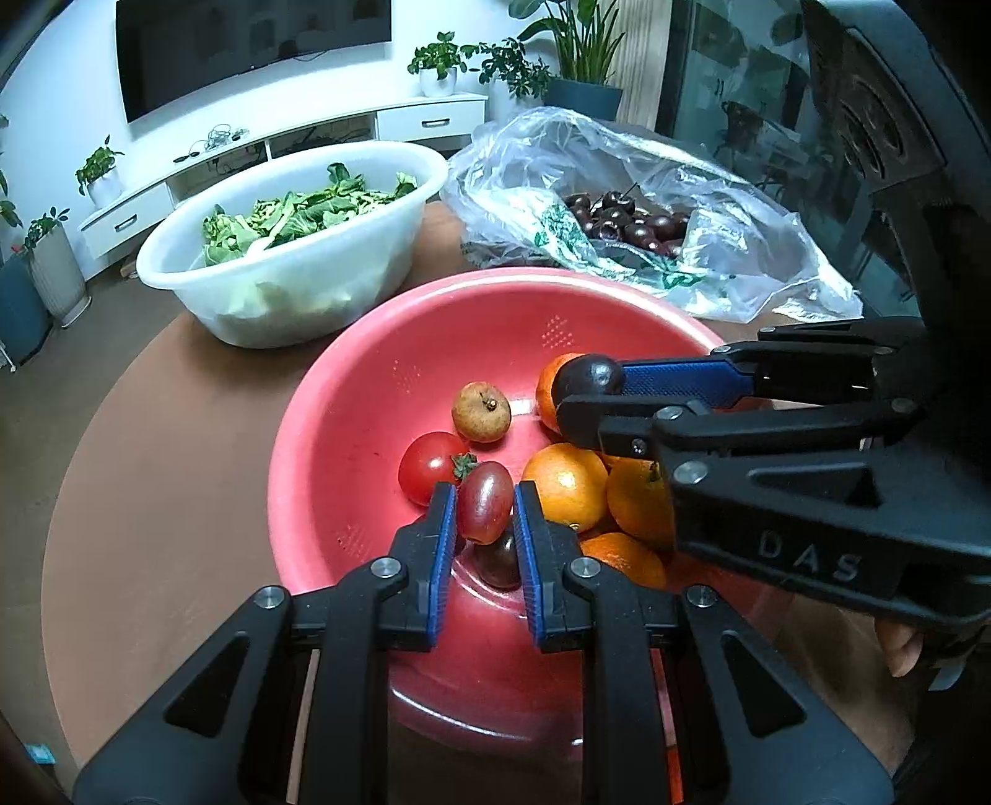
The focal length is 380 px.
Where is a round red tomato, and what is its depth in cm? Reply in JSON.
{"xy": [431, 468], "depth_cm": 15.8}
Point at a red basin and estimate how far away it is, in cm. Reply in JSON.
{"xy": [347, 397], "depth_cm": 15.2}
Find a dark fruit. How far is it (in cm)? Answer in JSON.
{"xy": [499, 561], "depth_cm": 13.8}
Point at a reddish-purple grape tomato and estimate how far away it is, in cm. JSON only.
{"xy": [485, 503], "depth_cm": 12.4}
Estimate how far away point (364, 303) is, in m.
0.243
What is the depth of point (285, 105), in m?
1.259
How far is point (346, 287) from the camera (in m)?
0.219
